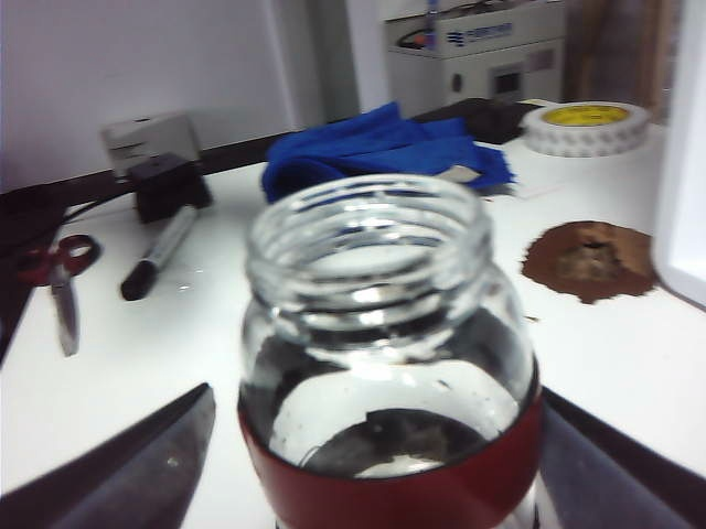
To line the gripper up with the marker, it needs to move 145 mm to the left.
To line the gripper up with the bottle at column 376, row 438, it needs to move 12 mm to the right.
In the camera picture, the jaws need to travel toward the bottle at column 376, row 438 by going up.
